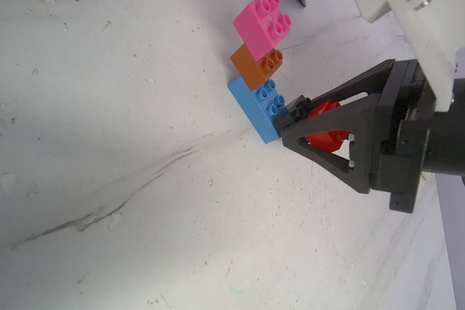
Query: How much jaw opening does the pink brick at pixel (262,24) require in centimeters? Reply in plain English.
Result: The physical width of the pink brick at pixel (262,24) comes out to 3.9 centimetres.
